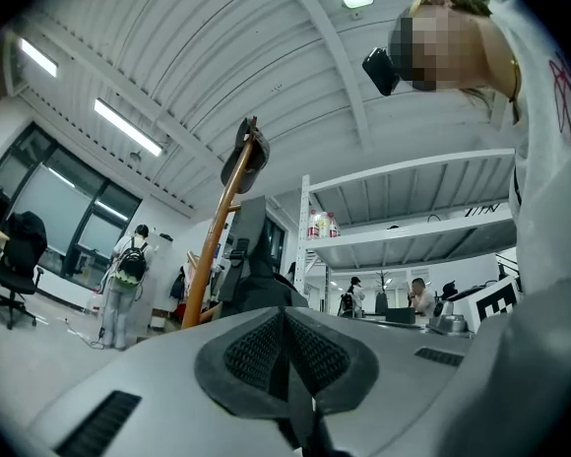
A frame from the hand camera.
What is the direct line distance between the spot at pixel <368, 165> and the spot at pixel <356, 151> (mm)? About 311 mm
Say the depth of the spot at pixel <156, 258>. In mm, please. About 2446 mm
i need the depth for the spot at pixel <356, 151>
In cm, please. About 174 cm
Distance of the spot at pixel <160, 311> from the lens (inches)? About 90 in
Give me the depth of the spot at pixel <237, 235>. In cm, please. About 31 cm
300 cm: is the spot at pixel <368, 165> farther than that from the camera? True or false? False
